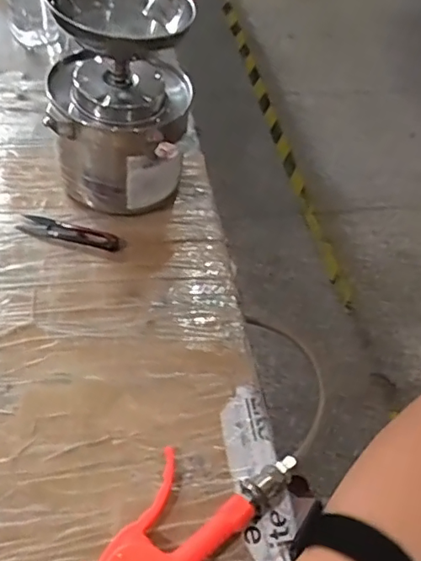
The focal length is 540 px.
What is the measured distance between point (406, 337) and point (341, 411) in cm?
32.6

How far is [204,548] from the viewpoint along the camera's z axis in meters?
0.373

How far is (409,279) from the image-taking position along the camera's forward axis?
164.7cm

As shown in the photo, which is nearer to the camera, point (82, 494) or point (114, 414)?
point (82, 494)

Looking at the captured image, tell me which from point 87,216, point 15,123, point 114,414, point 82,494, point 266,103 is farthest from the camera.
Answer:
point 266,103

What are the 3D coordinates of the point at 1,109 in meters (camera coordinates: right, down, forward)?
(-0.261, -0.212, 0.684)

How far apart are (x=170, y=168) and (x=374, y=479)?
1.291ft

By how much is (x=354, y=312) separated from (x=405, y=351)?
0.560 ft

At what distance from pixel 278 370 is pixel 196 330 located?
870 millimetres

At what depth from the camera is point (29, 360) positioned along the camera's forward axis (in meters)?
0.466

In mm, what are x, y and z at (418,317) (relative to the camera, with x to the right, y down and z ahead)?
(596, 105, 1518)

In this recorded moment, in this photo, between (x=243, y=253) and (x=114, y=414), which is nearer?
(x=114, y=414)

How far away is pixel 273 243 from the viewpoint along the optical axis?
1.554 metres

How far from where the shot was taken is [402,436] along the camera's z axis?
304 millimetres

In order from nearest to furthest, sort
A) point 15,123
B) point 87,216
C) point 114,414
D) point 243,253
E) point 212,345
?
point 114,414
point 212,345
point 87,216
point 15,123
point 243,253

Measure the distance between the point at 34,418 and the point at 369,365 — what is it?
1.110 m

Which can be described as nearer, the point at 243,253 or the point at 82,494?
the point at 82,494

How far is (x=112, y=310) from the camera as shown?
0.511m

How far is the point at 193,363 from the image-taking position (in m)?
0.484

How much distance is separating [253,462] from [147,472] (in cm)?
8.6

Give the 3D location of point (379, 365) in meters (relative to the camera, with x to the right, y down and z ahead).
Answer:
(0.444, 0.225, 1.394)

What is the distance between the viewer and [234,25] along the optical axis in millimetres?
2662

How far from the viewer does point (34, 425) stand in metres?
0.430
